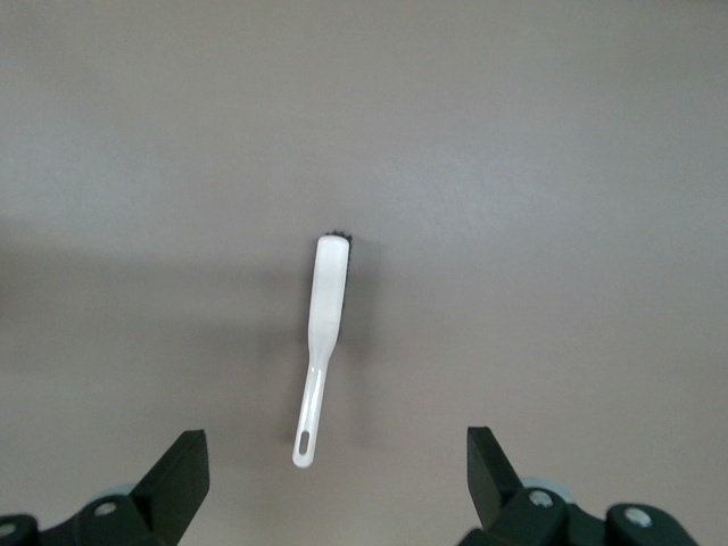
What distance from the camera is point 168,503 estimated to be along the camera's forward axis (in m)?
0.126

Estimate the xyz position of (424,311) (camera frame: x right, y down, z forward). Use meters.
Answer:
(0.076, 0.047, 0.576)

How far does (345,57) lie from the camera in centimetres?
54.8

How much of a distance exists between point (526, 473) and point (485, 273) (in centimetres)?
27.9

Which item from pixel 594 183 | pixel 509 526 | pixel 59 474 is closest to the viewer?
pixel 509 526

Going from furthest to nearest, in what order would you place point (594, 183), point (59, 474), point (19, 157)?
1. point (59, 474)
2. point (19, 157)
3. point (594, 183)

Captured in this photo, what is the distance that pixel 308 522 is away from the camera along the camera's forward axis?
61.5 centimetres

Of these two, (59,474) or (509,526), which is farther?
(59,474)

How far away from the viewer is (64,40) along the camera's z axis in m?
0.565

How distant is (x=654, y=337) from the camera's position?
1.846 ft

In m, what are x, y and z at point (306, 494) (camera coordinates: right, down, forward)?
(-0.084, 0.306, 0.611)

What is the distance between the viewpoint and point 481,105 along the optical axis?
0.545 m

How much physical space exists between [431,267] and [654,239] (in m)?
0.282

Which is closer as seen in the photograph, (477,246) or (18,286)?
(477,246)

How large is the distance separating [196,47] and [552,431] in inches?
26.88

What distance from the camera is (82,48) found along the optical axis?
565mm

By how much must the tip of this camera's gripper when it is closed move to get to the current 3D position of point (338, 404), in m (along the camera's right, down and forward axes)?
(-0.028, 0.116, 0.431)

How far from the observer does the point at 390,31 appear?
541mm

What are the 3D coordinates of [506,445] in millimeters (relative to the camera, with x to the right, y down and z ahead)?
(188, 229, 588)

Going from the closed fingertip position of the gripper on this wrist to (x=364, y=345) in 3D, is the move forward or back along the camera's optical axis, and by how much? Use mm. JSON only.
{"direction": "forward", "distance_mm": 421}

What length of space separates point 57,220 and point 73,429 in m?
0.295

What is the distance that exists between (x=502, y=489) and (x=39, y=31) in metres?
0.743

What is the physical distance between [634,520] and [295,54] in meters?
0.582

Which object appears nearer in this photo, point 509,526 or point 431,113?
point 509,526

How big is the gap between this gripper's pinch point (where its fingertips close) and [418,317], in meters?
0.421

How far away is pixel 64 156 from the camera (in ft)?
1.904

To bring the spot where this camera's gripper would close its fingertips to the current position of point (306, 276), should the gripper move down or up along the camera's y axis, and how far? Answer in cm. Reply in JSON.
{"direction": "up", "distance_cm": 5.7}
